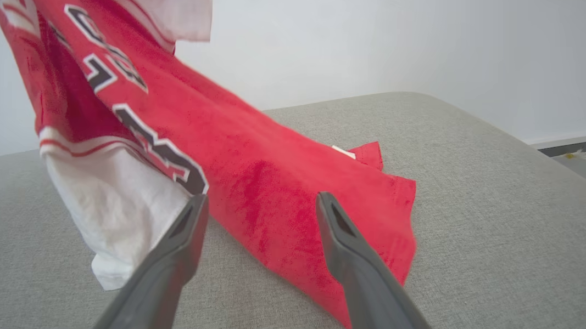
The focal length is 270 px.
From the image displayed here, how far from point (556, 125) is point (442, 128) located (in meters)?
0.719

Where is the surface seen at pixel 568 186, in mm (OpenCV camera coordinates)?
(274, 22, 276)

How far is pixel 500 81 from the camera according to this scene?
2.419 feet

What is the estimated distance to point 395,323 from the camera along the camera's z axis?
0.061m

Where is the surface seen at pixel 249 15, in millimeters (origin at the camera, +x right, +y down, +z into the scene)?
(-94, -313, 593)

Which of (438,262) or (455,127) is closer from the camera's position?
(438,262)

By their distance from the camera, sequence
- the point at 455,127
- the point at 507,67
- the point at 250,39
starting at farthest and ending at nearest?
the point at 507,67 → the point at 250,39 → the point at 455,127

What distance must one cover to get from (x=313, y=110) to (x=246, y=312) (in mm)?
358

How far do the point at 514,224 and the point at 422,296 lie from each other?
0.115 m

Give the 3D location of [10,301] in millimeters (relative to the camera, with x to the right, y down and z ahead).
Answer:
(-233, 111, 184)

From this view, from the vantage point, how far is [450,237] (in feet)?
0.737

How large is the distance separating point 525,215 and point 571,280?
0.208ft

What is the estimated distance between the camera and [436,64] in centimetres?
69.9

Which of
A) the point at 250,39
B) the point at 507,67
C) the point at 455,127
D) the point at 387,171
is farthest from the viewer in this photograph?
the point at 507,67

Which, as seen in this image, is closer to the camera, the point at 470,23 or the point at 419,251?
the point at 419,251

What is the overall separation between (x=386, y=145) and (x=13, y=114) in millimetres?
831

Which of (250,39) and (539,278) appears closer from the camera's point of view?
(539,278)

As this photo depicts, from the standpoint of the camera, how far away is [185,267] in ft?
0.261

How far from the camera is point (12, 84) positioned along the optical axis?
0.563 meters

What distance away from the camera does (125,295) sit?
0.060 meters

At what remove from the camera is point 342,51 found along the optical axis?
65.6 cm

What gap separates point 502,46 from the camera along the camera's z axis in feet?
2.285

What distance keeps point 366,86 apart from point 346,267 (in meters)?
0.677
